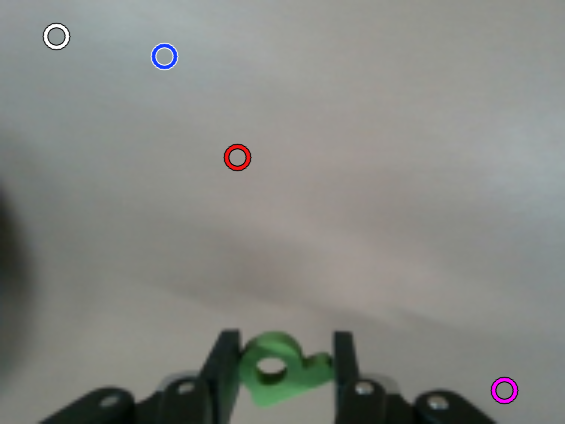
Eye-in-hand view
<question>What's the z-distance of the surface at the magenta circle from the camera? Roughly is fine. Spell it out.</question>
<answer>Twenty-one centimetres</answer>
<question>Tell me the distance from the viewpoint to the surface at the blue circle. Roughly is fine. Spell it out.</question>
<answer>Twenty centimetres</answer>
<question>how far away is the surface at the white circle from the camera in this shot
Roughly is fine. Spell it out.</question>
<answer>Twenty-one centimetres</answer>
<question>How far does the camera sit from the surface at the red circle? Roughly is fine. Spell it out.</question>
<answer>Twenty-one centimetres</answer>
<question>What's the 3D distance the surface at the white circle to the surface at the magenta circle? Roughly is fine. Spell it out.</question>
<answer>Twenty-nine centimetres</answer>
